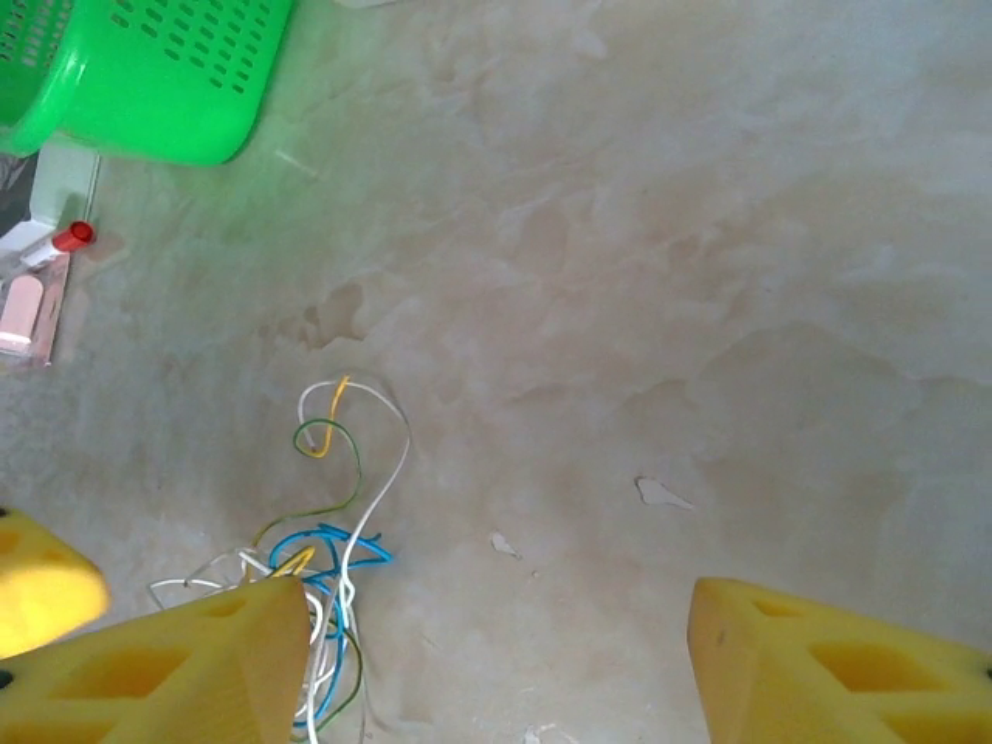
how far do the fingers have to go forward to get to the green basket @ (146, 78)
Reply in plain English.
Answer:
Roughly 9.5 inches.
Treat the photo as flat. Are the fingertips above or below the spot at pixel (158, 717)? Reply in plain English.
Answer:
In the photo, the fingertips are above the spot at pixel (158, 717).
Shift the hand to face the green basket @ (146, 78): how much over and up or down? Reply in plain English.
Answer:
Move the gripper 6.3 inches to the left and 3.0 inches up.
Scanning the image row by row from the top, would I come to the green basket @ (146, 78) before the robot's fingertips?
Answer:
Yes.
